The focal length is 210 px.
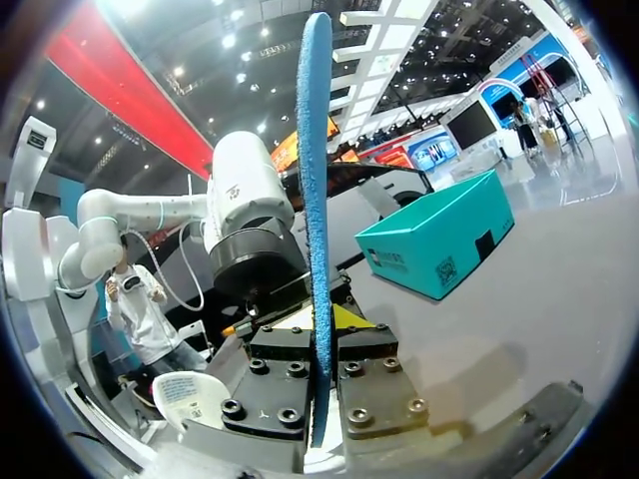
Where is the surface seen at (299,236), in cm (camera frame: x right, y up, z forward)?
(-30.3, -7.1, 254.1)

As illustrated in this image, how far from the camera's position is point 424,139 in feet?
22.849

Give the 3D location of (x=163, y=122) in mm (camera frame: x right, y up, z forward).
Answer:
(-4342, 2912, 3927)

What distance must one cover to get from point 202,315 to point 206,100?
5.598 m

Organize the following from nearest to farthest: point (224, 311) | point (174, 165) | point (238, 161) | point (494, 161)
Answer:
point (238, 161) → point (224, 311) → point (494, 161) → point (174, 165)

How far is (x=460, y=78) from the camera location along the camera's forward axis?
5.632 metres

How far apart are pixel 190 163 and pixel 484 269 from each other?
722.6 cm

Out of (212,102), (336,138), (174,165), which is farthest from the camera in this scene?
(336,138)

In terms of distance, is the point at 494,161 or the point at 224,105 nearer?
the point at 494,161

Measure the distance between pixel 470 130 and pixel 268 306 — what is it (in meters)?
7.132

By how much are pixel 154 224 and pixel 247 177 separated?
441 mm

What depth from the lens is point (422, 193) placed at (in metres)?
2.832

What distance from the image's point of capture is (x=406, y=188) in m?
2.786

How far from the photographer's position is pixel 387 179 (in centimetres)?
274.8

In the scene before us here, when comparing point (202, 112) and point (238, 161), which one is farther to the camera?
point (202, 112)

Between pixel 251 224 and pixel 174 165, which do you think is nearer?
pixel 251 224

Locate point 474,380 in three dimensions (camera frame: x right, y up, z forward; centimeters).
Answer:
(15.3, -15.4, 13.2)

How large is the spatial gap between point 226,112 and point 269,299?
690.6 cm

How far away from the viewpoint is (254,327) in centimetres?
19.8

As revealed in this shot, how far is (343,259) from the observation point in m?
2.660

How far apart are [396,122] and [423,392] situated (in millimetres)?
9339

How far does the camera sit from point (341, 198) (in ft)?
8.764

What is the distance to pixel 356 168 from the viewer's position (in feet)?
8.928
